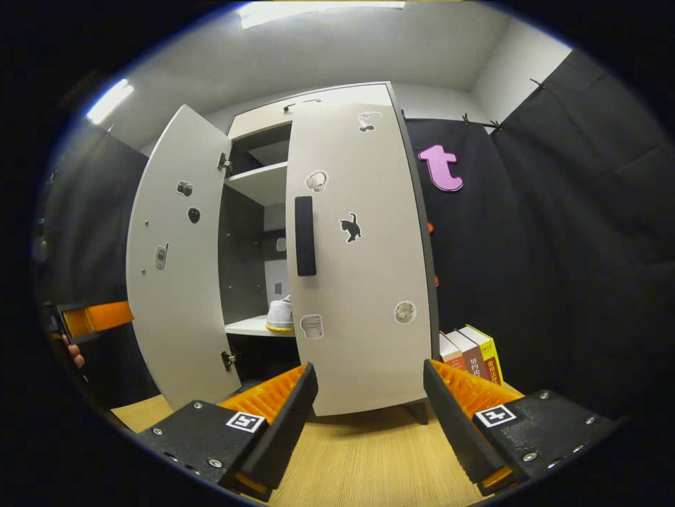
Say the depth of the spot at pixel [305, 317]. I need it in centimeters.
~41.0 centimeters.
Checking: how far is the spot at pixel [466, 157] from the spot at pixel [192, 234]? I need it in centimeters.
~114.1 centimeters.
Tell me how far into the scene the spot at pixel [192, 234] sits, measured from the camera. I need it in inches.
~17.5 inches.
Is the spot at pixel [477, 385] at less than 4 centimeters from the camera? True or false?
False.
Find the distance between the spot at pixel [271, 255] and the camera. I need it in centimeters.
~81.5 centimeters.
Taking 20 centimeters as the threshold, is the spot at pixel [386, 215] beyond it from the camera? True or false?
True.
